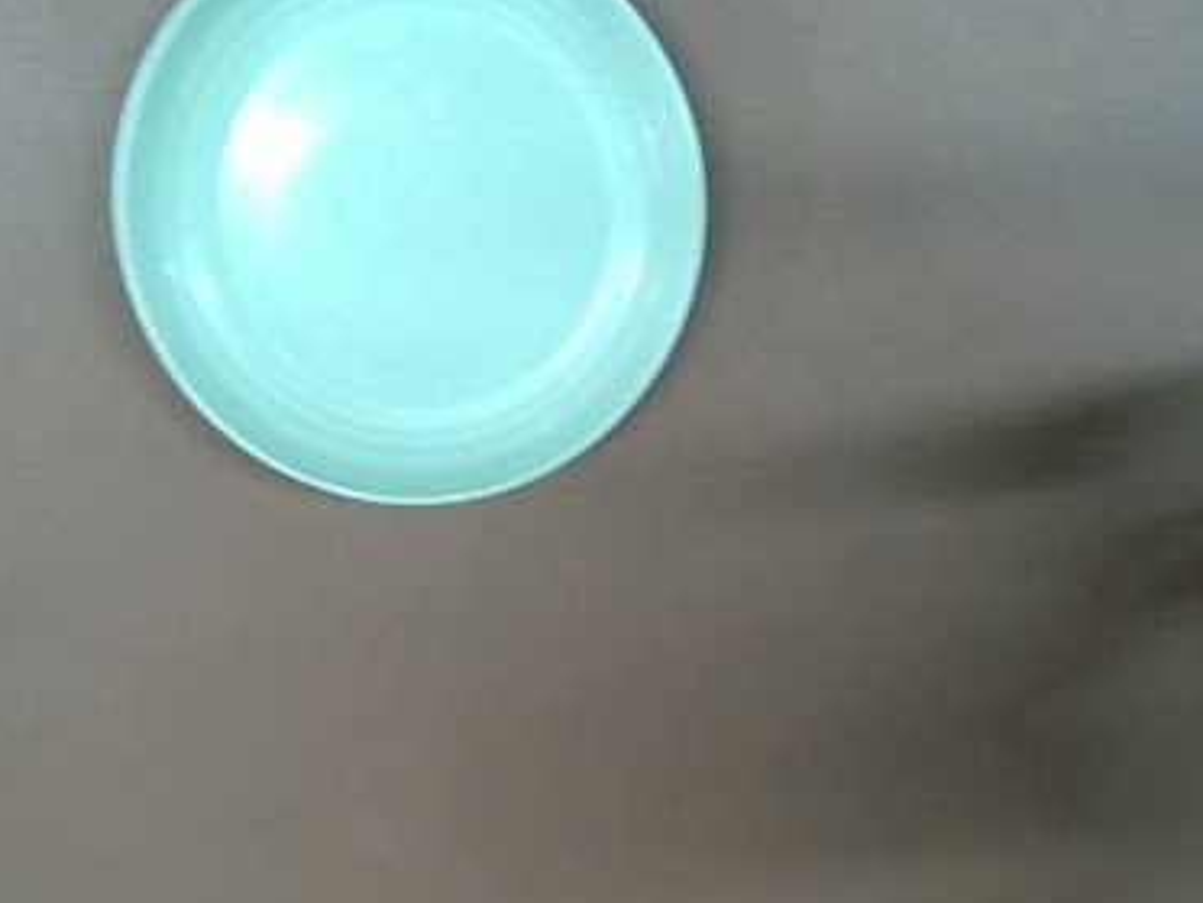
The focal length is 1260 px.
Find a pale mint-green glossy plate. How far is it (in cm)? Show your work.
Pixel: (412, 202)
Endpoints: (114, 202), (703, 202)
Size in pixels = 703 - 114 = 589 px
True size ≈ 19.8 cm
Distance = focal length × true size / size in pixels = 1260 × 19.8 / 589 = 42.4 cm
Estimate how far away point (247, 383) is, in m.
0.453
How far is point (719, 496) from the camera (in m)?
0.490
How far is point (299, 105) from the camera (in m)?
0.430
